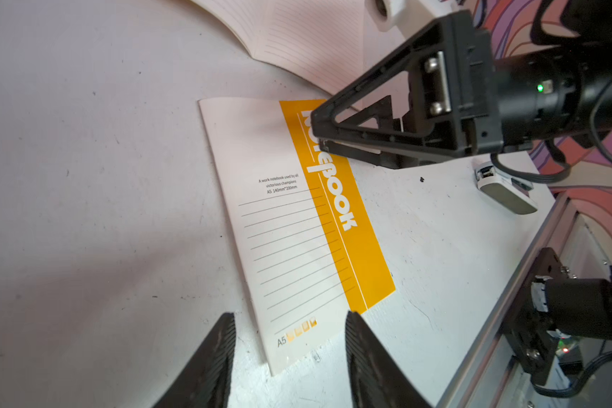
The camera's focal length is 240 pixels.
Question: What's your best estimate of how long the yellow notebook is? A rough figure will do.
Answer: approx. 204mm

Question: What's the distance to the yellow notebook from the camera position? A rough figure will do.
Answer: approx. 199mm

